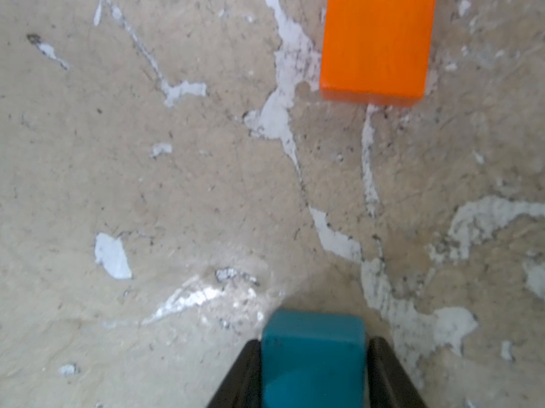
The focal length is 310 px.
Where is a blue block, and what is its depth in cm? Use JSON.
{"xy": [313, 346], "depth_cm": 8.5}
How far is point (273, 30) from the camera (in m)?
0.10
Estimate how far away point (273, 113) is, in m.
0.10
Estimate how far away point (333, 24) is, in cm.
8.4
